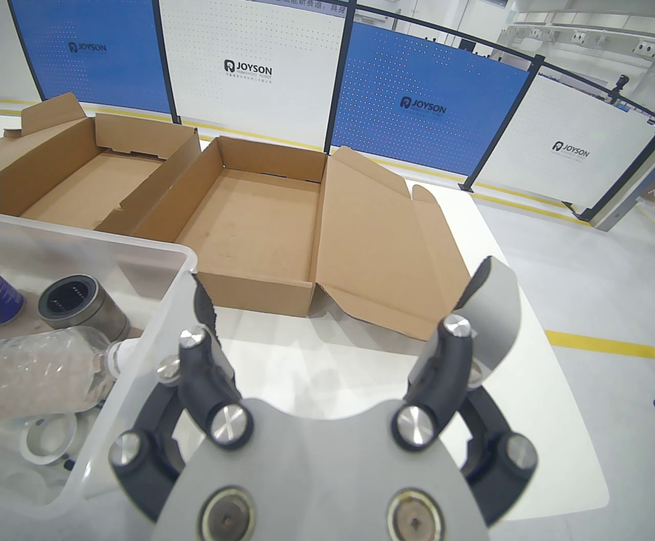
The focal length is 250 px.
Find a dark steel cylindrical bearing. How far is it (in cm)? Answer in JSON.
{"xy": [82, 308], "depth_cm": 19.8}
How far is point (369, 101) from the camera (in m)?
2.05
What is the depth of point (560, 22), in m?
1.97
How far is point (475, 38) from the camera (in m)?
1.74
